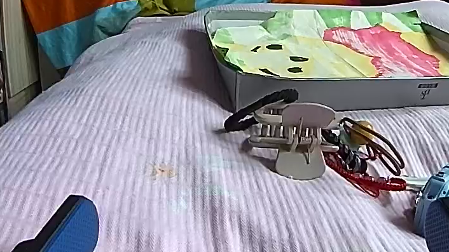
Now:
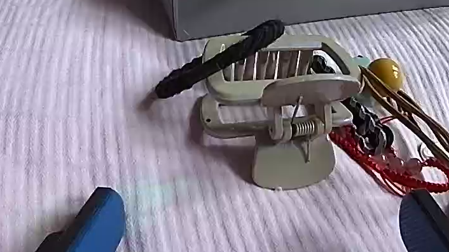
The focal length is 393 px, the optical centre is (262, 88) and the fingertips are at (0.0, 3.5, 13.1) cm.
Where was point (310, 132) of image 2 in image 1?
[309, 142]
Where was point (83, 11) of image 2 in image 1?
[180, 88]
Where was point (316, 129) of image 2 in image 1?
[312, 141]
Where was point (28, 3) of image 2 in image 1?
[145, 78]
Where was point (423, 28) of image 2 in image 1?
[400, 116]
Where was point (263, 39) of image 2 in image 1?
[286, 97]
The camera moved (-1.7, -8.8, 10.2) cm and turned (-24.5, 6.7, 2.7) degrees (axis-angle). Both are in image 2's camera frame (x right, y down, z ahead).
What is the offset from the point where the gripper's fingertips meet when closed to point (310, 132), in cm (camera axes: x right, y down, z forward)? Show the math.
Match in image 1: (309, 142)
Lens distortion: small
With the camera's turn undone = (309, 142) rotated by (24.5, -6.7, -2.7) degrees = (261, -31)
Disparity in y = -31 − 132 = -163 px
Pixels from centre = -31 − 88 = -119 px
Depth = (focal length × move down − pixels from centre × move ahead) / disparity = (393 × (-8.8) − (-119) × 10.2) / (-163) = (-3458.4 − (-1213.8)) / (-163) = -2244.6 / (-163) = 13.8 cm
Right of the camera = (x − centre x) × depth / focal length = (310 − 262) × 13.8 / 393 = 1.7 cm
Down from the camera = (y − centre y) × depth / focal length = (132 − 88) × 13.8 / 393 = 1.5 cm
Offset = (right, down, depth) − fingertips = (1.7, 1.5, 13.8) − (0.0, 3.5, 13.1) = (1.7, -2.0, 0.7) cm
If I closed now, would that point be between the fingertips? maybe
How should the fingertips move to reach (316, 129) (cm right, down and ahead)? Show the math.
Match in image 1: (312, 141)
Lens distortion: small
With the camera's turn undone = (312, 141) rotated by (24.5, -6.7, -2.7) degrees = (264, -32)
Disparity in y = -32 − 129 = -161 px
Pixels from centre = -32 − 88 = -120 px
Depth = (focal length × move down − pixels from centre × move ahead) / disparity = (393 × (-8.8) − (-120) × 10.2) / (-161) = (-3458.4 − (-1224)) / (-161) = -2234.4 / (-161) = 13.9 cm
Right of the camera = (x − centre x) × depth / focal length = (316 − 262) × 13.9 / 393 = 1.9 cm
Down from the camera = (y − centre y) × depth / focal length = (129 − 88) × 13.9 / 393 = 1.5 cm
Offset = (right, down, depth) − fingertips = (1.9, 1.5, 13.9) − (0.0, 3.5, 13.1) = (1.9, -2.0, 0.8) cm
If I closed now, would that point be between the fingertips? maybe
